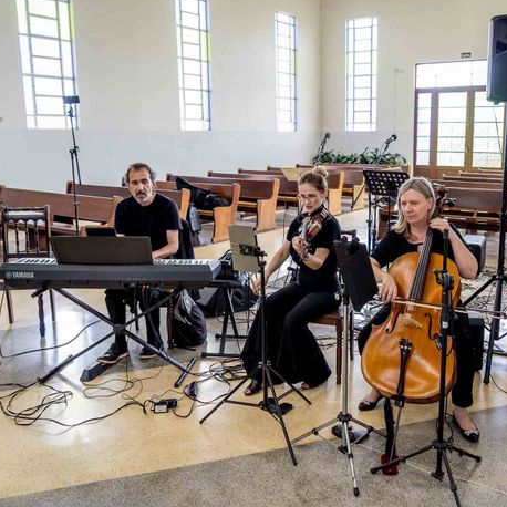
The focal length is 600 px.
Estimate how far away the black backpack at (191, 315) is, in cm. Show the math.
Edge pixels: (186, 290), (190, 349)
Actual size ≈ 38.5 cm
Apparent size = sqrt((190 - 186)^2 + (349 - 290)^2) = 59 px
Distance from the camera = focal length * actual size / apparent size = 600 * 38.5 / 59 = 391.5 cm
